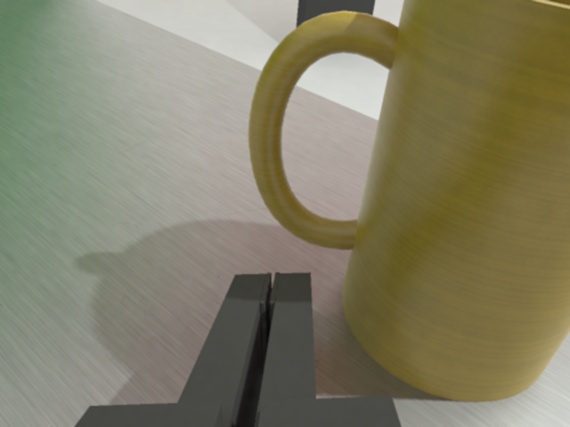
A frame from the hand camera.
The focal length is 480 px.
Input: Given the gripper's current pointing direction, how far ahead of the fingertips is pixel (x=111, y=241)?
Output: Roughly 4.4 centimeters.
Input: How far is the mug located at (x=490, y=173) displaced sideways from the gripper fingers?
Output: Right by 4.8 centimeters.
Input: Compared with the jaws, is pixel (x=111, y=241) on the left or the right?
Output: Left.
